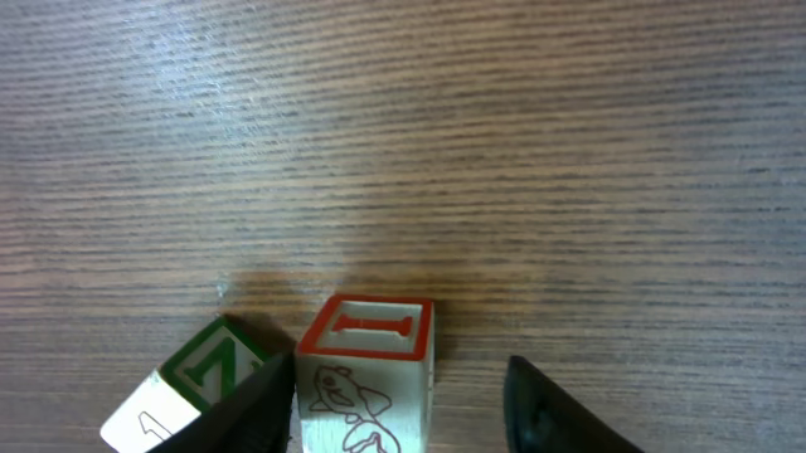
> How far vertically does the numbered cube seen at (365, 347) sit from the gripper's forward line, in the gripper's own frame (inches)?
0.3 in up.
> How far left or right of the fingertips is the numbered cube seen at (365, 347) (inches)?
Approximately 0.3 in left.
